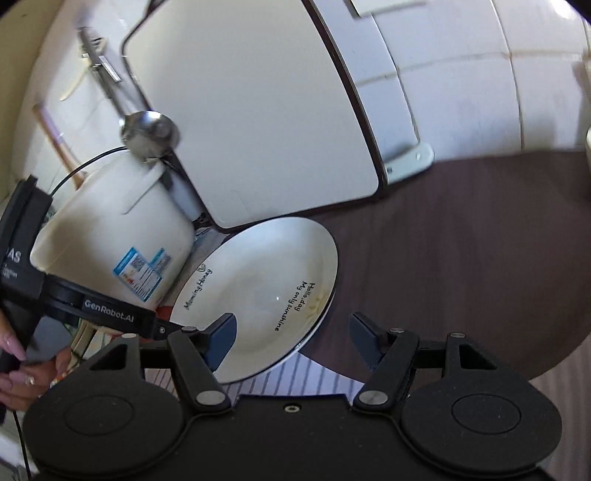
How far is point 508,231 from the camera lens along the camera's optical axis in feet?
0.615

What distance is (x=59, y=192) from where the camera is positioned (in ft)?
1.886

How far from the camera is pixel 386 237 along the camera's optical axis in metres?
0.257

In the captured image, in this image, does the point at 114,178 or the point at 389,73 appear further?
the point at 114,178

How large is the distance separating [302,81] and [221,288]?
247 millimetres

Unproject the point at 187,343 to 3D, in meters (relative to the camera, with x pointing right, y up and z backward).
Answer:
(-0.034, -0.029, -0.083)

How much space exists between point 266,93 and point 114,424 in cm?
31.1

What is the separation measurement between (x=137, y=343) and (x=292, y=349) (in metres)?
0.144

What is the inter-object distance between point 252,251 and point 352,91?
0.212 metres

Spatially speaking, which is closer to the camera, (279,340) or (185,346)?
(185,346)

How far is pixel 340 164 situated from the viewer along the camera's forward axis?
0.965ft

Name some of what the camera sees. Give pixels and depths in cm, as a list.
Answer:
- steel ladle (149, 133): 31.1 cm

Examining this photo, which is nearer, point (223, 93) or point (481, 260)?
point (481, 260)

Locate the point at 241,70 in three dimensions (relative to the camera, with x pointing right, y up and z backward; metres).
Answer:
(-0.055, 0.208, -0.254)

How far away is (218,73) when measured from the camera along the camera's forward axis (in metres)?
0.264

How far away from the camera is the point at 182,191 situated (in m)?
0.435

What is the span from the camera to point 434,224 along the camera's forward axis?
237 mm

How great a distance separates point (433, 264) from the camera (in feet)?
0.688
